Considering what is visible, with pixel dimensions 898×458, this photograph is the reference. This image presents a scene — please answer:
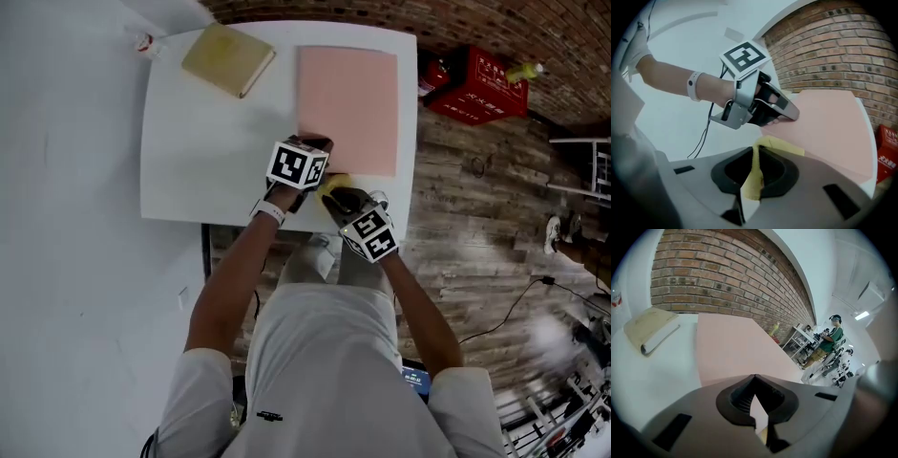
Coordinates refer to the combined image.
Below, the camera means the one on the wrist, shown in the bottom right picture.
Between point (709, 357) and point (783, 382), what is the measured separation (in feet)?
0.437

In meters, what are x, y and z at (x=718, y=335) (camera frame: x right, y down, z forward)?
(-0.085, -0.016, 0.150)

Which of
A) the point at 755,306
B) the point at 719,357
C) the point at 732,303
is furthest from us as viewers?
the point at 755,306

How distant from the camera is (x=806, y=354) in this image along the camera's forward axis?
2414 millimetres

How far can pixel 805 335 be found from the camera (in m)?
1.448

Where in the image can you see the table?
(662, 374)

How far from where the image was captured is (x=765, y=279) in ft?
1.578

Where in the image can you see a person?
[831, 340]

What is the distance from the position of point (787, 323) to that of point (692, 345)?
1.413 m

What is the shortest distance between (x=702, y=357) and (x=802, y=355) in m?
3.184

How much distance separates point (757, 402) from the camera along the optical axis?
0.313ft

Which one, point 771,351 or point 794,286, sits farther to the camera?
point 794,286

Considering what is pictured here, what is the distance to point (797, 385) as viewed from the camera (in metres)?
0.061

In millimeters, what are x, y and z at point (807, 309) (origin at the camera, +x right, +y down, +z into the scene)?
(1356, -819, 1336)

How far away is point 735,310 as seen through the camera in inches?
22.62

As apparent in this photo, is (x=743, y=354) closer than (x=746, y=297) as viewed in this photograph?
Yes

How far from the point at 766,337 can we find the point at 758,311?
58.2 cm

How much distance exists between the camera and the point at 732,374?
0.113m

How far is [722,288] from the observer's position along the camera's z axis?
38.9cm
